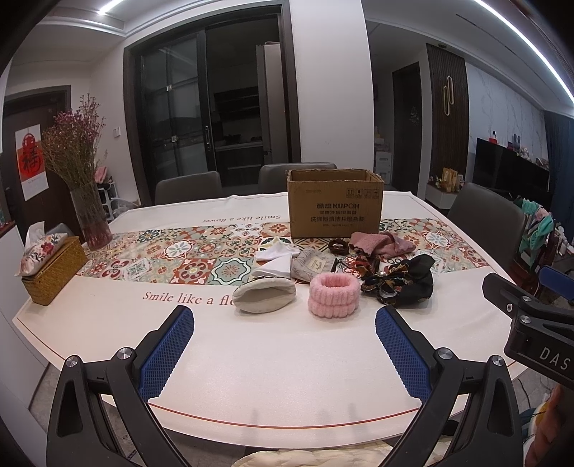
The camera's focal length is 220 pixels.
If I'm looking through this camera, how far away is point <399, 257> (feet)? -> About 1.5 ft.
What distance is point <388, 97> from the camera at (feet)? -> About 9.8 ft.
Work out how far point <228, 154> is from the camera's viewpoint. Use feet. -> About 11.3 ft.
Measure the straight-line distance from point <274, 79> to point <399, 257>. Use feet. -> About 5.7 ft.
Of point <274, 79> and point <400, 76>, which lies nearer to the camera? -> Point <274, 79>.
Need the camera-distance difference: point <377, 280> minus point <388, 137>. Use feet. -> About -9.9 ft.
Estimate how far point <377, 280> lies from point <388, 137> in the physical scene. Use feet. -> About 13.2 ft.
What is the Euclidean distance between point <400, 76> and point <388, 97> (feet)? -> About 2.0 ft.
